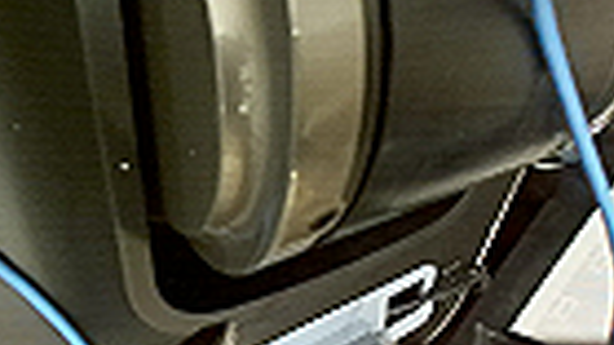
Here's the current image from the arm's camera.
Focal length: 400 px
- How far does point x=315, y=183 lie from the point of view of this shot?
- 3.2 inches.
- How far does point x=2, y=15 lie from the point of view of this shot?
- 4.1 inches.
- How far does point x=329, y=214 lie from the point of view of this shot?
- 3.6 inches.
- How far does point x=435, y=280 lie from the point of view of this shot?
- 12.0 inches.
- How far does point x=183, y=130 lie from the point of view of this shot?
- 3.7 inches.
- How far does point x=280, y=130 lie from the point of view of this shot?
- 2.9 inches.
